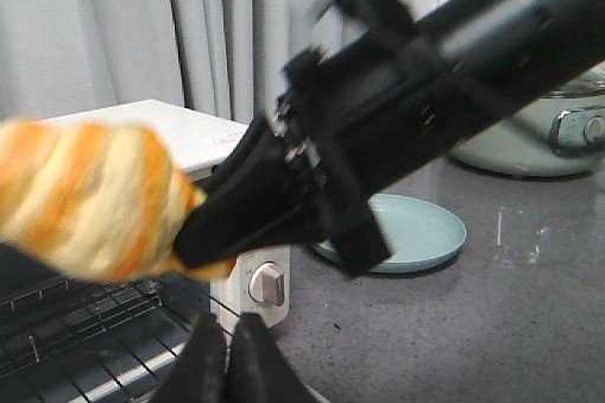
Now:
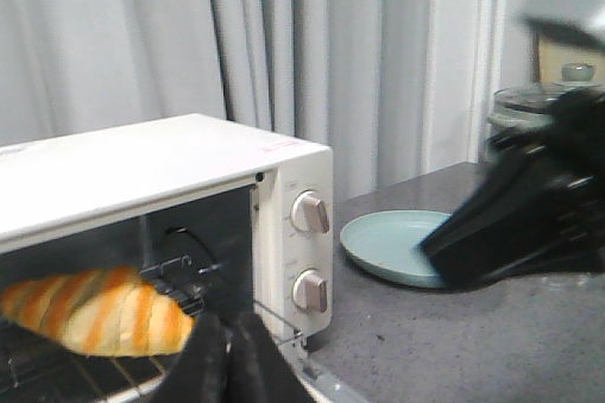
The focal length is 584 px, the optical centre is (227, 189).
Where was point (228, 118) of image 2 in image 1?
[183, 102]
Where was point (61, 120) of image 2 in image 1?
[3, 109]
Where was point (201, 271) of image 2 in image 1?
hidden
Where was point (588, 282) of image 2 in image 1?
[538, 260]
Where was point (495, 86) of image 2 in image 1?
hidden
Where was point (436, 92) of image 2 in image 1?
hidden
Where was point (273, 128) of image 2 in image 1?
[229, 112]
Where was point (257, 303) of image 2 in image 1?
[213, 299]
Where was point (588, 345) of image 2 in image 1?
[538, 328]
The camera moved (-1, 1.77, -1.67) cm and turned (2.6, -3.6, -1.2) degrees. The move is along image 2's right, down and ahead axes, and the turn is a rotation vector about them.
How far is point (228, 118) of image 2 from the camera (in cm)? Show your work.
In image 1: (183, 102)
Lens distortion: small
Without the rotation = (183, 102) rotated by (-2.6, 3.6, 1.2) degrees = (221, 129)
Disparity in y = 129 - 118 = 11 px
Pixels from centre = 129 - 189 = -60 px
Depth = (focal length × move down - pixels from centre × move ahead) / disparity = (584 × 1.77 - (-60) × (-1.67)) / 11 = (1033.68 - 100.2) / 11 = 933.48 / 11 = 84.9 cm
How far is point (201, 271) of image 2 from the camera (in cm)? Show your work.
In image 1: hidden, so can't triangulate
Depth by eye ≈ 58.8 cm
